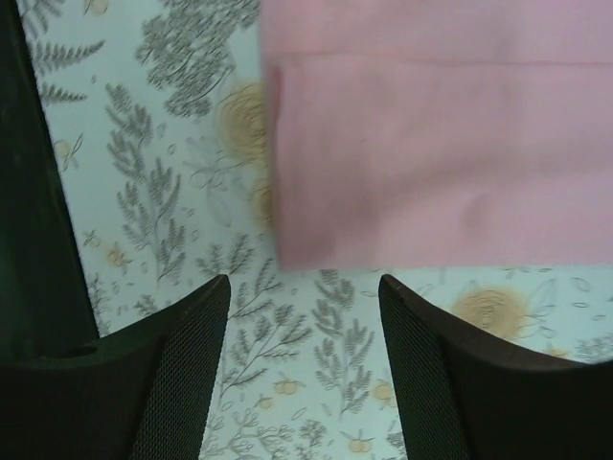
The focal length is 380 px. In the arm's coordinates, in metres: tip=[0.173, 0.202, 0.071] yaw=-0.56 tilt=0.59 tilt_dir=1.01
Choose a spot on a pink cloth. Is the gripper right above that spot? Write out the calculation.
Pink cloth: pixel (442, 133)
Going straight down, the gripper lands at: (304, 237)
Offset right in the picture: about 0.069 m
Offset up in the picture: about 0.055 m
Picture right, in the arm's axes = (cos(yaw), sin(yaw)) = (cos(-0.56), sin(-0.56)) = (0.847, -0.531)
Picture up, in the arm's axes = (-sin(yaw), cos(yaw)) = (0.531, 0.847)
Move = offset right * picture right + offset up * picture up = 0.069 * (0.847, -0.531) + 0.055 * (0.531, 0.847) = (0.088, 0.010) m
Target = tip + move = (0.173, 0.202) + (0.088, 0.010) = (0.261, 0.212) m
Distance to move = sqrt(0.088^2 + 0.010^2) = 0.089 m
Lined up (within 0.02 m)? 0.089 >= 0.02, so no
